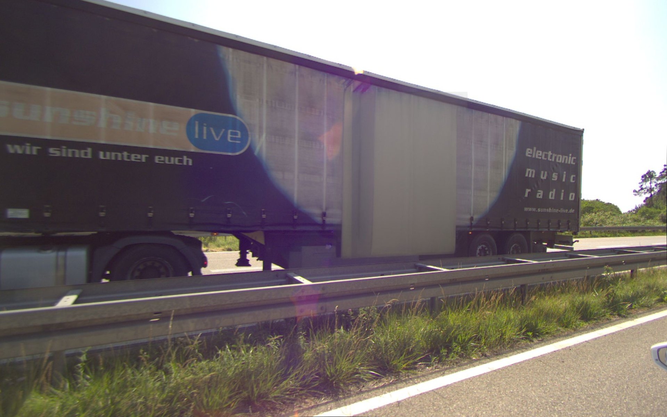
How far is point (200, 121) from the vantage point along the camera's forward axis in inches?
196

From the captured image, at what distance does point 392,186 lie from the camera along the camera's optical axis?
22.3ft

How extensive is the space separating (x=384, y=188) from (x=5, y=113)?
554 cm

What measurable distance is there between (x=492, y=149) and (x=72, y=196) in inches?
332

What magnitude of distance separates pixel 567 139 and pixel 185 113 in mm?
10311

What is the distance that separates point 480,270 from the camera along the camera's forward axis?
4.54m

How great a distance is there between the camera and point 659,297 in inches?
248

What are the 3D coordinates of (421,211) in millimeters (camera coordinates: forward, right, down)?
(7154, 1779, 14)

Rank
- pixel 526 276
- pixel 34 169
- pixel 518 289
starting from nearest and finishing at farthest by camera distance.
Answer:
pixel 34 169
pixel 526 276
pixel 518 289

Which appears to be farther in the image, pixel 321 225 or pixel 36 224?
pixel 321 225

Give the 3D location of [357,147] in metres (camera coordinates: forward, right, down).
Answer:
(6.37, 0.39, -1.13)

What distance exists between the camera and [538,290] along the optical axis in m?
5.84

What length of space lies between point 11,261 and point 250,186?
9.75 feet

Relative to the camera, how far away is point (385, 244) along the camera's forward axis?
679 centimetres

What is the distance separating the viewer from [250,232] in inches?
216

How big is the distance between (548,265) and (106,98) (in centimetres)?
674

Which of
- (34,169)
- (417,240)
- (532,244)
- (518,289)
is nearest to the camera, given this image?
(34,169)

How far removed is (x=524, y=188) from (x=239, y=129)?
24.5ft

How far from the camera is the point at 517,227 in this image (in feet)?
29.3

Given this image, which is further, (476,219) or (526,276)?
(476,219)

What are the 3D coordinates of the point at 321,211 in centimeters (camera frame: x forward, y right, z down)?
(596, -26, 1)

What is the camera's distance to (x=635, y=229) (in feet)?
92.3

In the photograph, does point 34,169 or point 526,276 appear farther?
point 526,276
